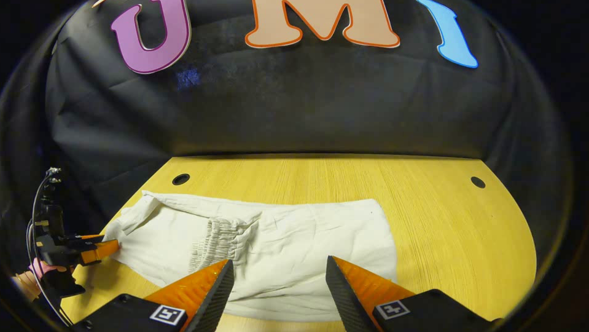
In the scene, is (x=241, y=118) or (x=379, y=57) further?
(x=241, y=118)

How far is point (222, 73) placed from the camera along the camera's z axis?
0.407m

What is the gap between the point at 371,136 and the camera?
0.502 meters

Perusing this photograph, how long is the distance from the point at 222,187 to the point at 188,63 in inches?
14.74

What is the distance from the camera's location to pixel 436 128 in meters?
0.455

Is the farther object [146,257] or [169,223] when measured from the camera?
[169,223]

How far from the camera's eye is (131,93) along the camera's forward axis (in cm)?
40.7

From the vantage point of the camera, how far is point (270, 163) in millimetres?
553

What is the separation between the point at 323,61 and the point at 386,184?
350mm

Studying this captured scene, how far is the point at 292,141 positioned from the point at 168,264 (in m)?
0.448

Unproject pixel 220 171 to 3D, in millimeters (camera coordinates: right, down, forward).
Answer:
(-205, 17, 528)

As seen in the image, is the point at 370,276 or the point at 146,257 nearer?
the point at 370,276

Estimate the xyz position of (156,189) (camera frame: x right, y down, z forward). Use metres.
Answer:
(-0.392, 0.070, 0.463)

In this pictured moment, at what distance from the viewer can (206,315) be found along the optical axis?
0.220 feet

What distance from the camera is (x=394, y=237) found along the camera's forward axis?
30.2 centimetres

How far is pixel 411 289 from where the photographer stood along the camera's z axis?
20.6 centimetres

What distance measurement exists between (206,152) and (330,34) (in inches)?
20.60
